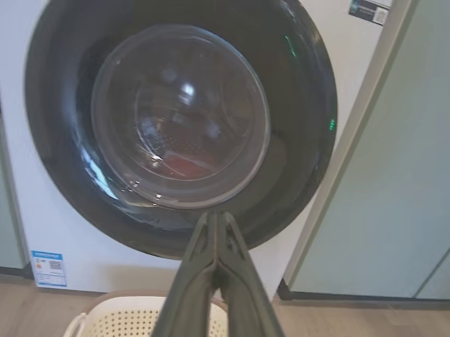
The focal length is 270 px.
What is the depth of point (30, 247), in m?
0.593
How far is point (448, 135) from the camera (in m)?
0.545
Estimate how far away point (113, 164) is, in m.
0.521
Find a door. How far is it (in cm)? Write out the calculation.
Position in the image: (309, 108)
Edge pixels: (31, 129), (334, 129)
Apparent span = 334 - 31 = 303 px
Real span ≈ 49.5 cm
Depth = focal length * real span / apparent span = 270 * 49.5 / 303 = 44.1 cm
